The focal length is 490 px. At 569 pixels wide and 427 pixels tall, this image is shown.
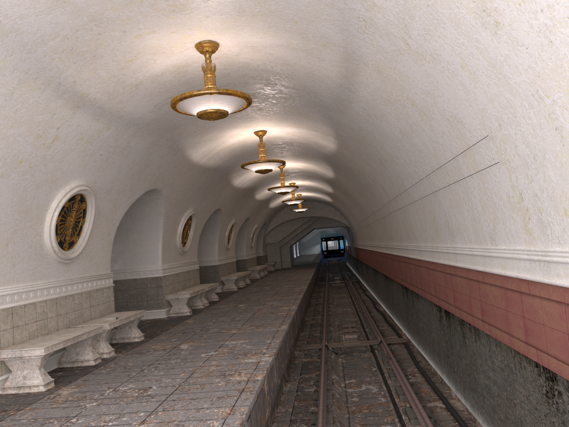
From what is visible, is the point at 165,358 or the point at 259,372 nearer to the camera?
the point at 259,372

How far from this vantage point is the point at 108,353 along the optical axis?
7.39 m

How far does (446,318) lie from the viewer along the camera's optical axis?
7.60 metres

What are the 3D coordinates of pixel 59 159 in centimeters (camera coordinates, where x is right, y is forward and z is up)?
(-301, 661, 72)

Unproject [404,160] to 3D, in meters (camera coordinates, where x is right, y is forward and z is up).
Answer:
(1.80, 7.41, 0.80)

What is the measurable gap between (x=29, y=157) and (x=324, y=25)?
384 centimetres

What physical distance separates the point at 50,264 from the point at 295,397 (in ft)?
14.0

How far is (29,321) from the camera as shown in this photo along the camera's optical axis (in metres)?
6.47

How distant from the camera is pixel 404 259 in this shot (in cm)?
1063

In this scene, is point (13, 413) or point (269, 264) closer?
point (13, 413)

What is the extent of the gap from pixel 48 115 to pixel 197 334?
4.58 meters

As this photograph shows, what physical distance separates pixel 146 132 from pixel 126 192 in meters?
1.43

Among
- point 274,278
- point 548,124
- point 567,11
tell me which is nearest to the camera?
point 567,11

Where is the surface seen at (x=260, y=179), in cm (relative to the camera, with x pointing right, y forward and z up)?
(-83, 1741, 121)

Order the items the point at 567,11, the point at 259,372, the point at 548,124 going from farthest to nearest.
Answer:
the point at 259,372 → the point at 548,124 → the point at 567,11

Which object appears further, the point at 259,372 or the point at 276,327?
the point at 276,327

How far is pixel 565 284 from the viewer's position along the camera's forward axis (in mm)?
3323

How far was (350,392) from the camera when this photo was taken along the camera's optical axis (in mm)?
8334

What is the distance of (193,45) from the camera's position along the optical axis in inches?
241

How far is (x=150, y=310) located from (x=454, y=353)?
7.17 m

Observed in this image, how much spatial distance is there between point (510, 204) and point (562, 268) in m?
0.88

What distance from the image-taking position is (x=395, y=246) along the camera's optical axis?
11.7m

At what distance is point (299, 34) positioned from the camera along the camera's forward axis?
5580 mm
